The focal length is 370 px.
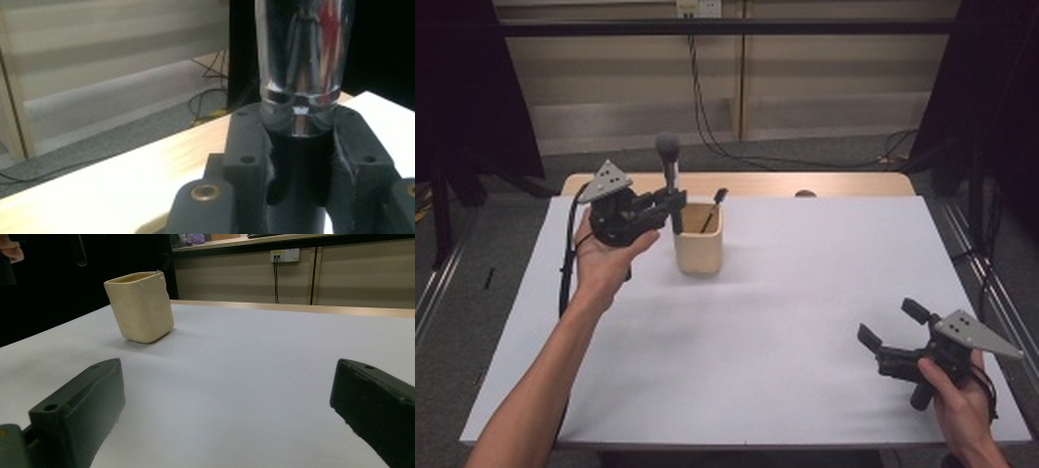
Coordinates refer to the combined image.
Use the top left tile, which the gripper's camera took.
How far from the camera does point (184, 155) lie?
1.547ft

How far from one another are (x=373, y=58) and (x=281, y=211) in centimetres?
115.9

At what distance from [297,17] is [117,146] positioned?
1.614m

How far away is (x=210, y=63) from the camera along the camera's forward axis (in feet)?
6.860

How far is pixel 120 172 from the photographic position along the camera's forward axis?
442 millimetres

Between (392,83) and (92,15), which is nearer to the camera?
(392,83)

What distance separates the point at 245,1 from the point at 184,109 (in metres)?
0.763

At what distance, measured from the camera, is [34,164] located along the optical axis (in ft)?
4.979

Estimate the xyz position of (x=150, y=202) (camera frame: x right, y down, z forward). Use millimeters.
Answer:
(-54, 85, 373)

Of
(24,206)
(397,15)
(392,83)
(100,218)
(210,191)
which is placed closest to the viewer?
(210,191)

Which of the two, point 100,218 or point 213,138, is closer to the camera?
point 100,218

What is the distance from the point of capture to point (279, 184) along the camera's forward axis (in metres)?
0.089

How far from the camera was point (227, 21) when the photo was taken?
73.00 inches

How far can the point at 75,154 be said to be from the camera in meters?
1.583

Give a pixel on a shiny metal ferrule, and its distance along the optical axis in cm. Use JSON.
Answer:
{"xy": [307, 10], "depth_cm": 7.2}

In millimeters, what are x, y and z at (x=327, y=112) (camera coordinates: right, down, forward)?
(28, -1, 81)

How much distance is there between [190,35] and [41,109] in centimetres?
69.9

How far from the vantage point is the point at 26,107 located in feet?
4.845
